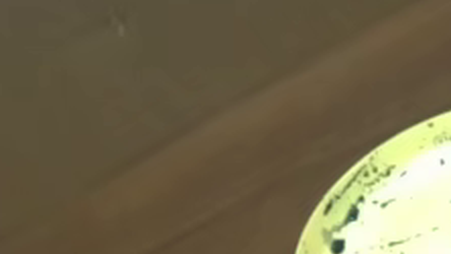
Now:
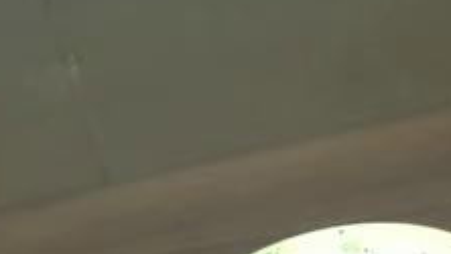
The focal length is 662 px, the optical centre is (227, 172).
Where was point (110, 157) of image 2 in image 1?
[182, 102]
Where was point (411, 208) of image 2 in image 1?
out of view
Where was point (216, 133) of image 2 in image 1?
[276, 48]
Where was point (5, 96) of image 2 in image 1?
[66, 76]
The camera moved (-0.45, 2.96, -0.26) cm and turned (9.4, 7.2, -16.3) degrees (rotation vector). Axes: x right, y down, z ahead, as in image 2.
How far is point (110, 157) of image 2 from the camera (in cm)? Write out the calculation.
Same point in image 1: (182, 102)
Lens distortion: small
With the camera's turn undone = (182, 102) rotated by (-9.4, -7.2, 16.3) degrees = (105, 188)
Parallax in y = 188 - 157 = 31 px
Pixels from centre = 188 - 172 = 16 px
Depth = (focal length · move down - pixels from centre · move ahead) / parallax = (662 · 2.96 - 16 · (-0.26)) / 31 = (1959.52 - (-4.16)) / 31 = 1963.68 / 31 = 63.3 cm
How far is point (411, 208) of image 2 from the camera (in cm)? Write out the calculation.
Same point in image 1: out of view, so can't triangulate
Depth by eye ≈ 47.4 cm
